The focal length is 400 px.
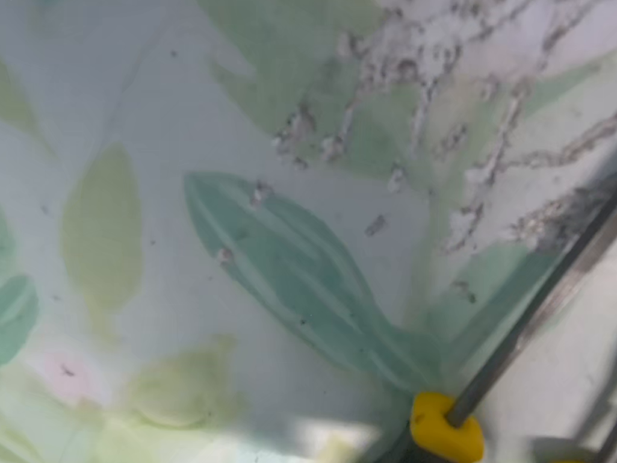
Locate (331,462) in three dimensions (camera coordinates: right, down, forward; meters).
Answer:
(0.007, 0.056, 0.104)

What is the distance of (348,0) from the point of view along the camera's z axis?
0.193 feet

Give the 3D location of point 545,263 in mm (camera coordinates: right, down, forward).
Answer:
(42, 5, 65)

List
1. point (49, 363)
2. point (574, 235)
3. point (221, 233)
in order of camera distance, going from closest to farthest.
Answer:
point (574, 235), point (221, 233), point (49, 363)

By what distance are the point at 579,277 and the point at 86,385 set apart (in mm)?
118

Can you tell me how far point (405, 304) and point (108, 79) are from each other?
6.2 cm

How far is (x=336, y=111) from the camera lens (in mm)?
66

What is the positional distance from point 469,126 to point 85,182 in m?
0.070

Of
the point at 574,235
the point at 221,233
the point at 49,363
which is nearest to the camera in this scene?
the point at 574,235

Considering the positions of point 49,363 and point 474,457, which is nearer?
point 474,457

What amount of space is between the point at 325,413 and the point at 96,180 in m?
0.066

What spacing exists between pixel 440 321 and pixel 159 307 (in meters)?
0.060

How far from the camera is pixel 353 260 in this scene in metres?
0.077

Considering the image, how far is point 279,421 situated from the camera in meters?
0.102

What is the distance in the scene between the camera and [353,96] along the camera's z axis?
0.211 ft

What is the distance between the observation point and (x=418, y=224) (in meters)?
0.070

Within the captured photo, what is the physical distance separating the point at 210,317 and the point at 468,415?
59mm

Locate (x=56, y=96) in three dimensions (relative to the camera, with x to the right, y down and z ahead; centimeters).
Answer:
(-4.1, -2.1, 8.0)

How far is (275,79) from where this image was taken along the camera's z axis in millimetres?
67

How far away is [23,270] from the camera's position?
10.2cm

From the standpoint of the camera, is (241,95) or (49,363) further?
(49,363)

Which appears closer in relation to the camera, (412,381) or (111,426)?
(412,381)

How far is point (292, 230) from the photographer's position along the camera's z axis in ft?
0.256
